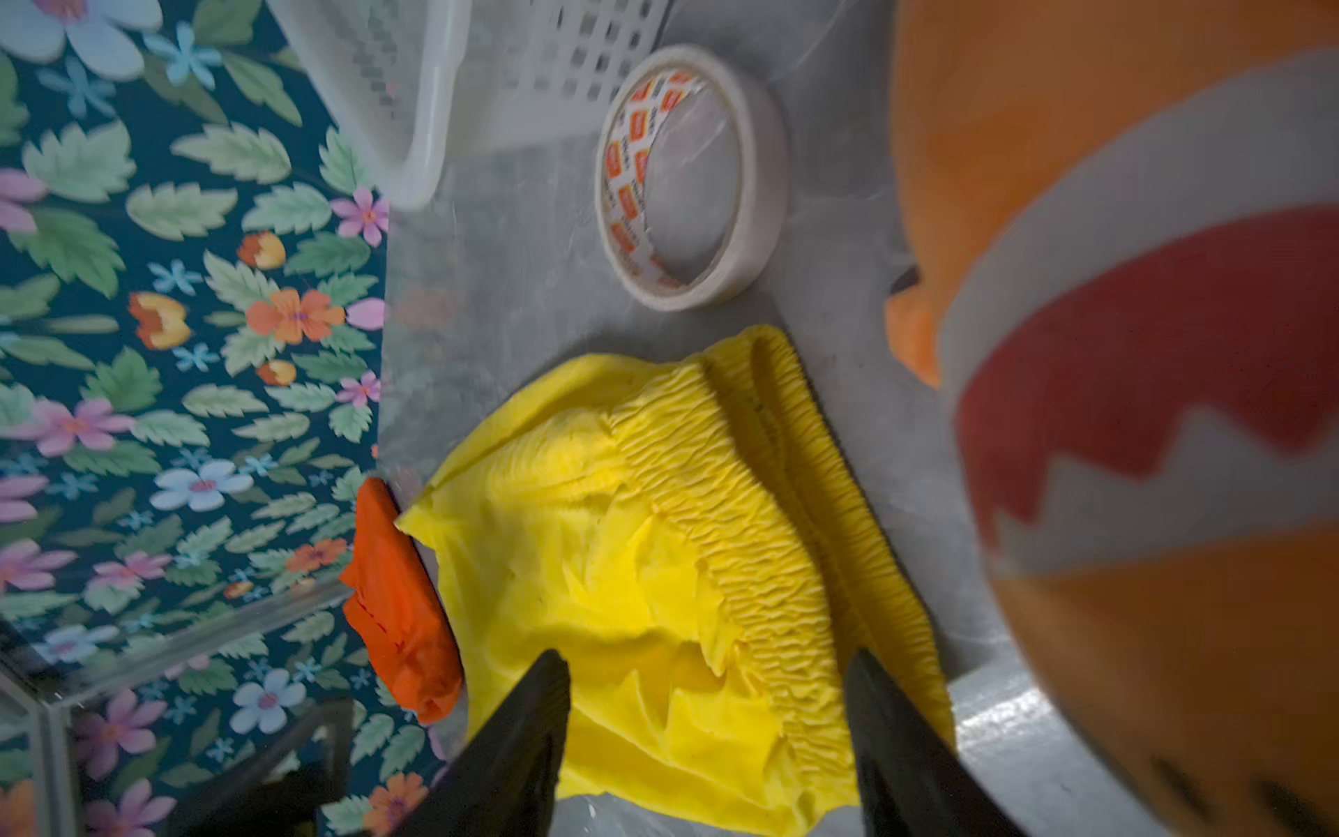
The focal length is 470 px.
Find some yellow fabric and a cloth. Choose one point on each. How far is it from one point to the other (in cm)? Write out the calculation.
Yellow fabric: at (648, 527), depth ≈ 20.1 cm
Cloth: at (392, 612), depth ≈ 66.5 cm
Difference in the image plane ≈ 47.5 cm
Depth difference = 66.5 - 20.1 = 46.4 cm
Straight-line distance = √(difference in the image plane² + depth difference²) = √(47.5² + 46.4²) = 66.4 cm
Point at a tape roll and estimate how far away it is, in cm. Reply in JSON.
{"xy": [681, 71], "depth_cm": 17.5}
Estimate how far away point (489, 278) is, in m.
0.349
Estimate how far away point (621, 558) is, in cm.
22.0
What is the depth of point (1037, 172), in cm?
7.7
